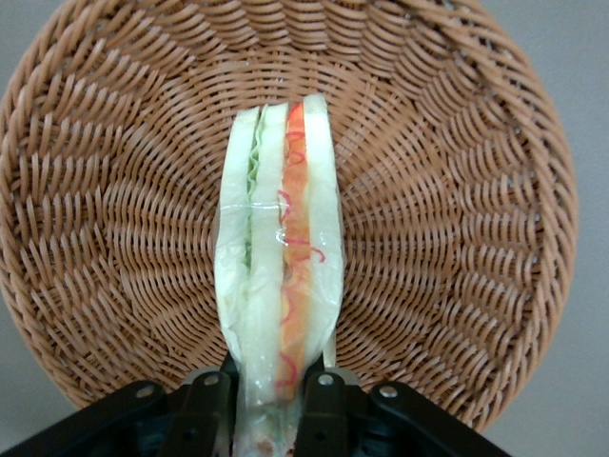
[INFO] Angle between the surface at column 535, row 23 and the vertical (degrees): 90
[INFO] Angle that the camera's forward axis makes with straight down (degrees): 14
